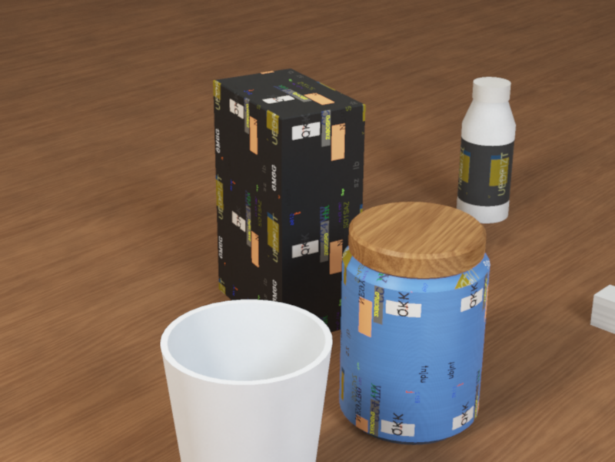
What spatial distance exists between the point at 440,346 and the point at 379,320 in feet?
0.120

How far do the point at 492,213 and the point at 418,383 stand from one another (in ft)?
1.117

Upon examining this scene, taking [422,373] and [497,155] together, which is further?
[497,155]

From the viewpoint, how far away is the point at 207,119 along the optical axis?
1179 mm

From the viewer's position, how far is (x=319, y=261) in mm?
734

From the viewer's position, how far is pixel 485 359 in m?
0.731

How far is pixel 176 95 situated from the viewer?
125.8 centimetres

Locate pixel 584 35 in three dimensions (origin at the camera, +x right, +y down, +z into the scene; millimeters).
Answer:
(376, -266, 1522)

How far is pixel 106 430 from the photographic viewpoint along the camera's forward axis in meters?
0.654

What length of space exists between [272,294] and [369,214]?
0.126 meters

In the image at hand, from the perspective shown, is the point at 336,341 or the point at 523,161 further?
the point at 523,161

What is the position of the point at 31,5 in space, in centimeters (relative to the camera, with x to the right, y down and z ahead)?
(-40.8, -33.3, 166.2)

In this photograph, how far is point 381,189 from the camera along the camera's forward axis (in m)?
1.003

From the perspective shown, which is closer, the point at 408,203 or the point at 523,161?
the point at 408,203

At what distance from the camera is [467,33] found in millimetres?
1526

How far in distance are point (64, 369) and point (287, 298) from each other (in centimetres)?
15.0

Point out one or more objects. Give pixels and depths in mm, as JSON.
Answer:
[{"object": "bottle", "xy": [487, 152], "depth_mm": 909}, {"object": "box", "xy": [286, 189], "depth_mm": 700}]

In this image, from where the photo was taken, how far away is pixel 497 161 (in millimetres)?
913
